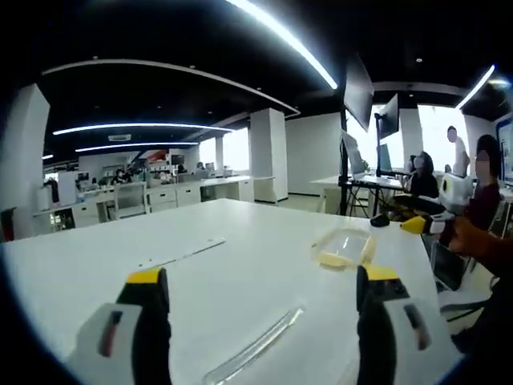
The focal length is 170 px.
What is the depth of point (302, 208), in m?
3.855
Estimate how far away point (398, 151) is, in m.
3.514
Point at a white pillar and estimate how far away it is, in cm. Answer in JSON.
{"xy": [268, 144], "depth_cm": 446.2}
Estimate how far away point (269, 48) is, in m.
1.907
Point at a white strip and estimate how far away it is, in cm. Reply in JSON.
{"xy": [157, 143], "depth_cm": 536.1}
